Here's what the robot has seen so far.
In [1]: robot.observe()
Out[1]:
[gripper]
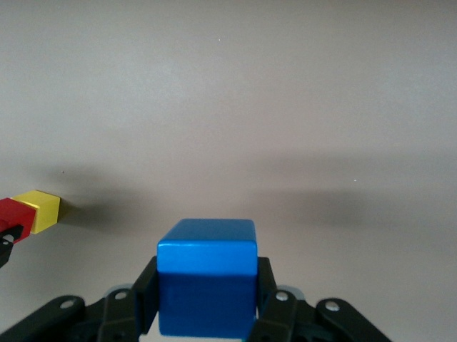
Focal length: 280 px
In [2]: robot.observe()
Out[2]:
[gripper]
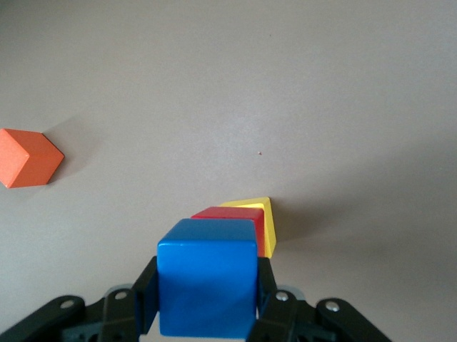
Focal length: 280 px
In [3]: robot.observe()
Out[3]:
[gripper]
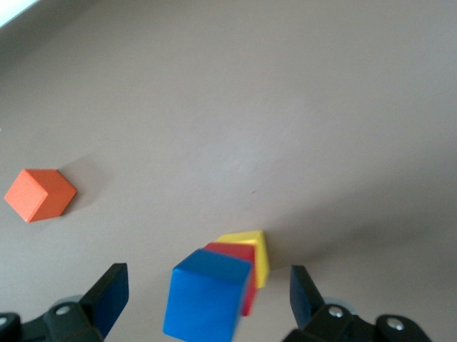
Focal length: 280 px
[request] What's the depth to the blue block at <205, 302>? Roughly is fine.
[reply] As far as I can tell, the blue block at <205, 302> is 6 in from the camera.
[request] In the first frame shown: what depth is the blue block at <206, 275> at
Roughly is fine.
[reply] The camera's distance to the blue block at <206, 275> comes out to 5 in.
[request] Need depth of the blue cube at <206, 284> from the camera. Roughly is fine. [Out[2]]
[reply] The blue cube at <206, 284> appears at a camera distance of 5 in.
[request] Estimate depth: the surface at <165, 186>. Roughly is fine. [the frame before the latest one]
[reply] The camera is separated from the surface at <165, 186> by 12 in.
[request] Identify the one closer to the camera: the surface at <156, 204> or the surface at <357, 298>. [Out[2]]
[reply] From the camera's viewpoint, the closer of the surface at <156, 204> and the surface at <357, 298> is the surface at <357, 298>.
